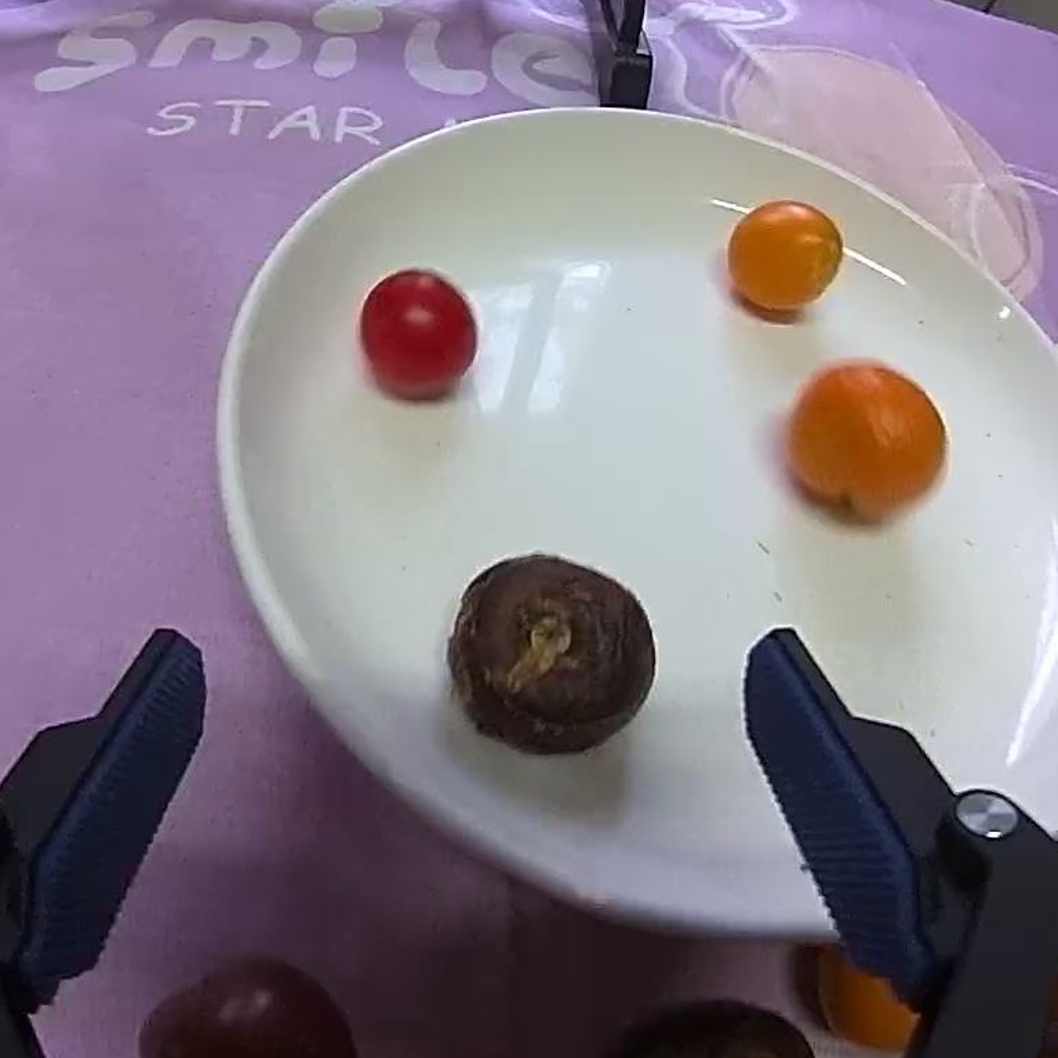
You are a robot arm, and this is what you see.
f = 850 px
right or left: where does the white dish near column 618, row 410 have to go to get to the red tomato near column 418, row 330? left
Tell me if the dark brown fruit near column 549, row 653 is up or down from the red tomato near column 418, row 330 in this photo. down
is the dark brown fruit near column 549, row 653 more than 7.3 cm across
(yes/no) no
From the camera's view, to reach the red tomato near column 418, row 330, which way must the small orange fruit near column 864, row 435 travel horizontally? left
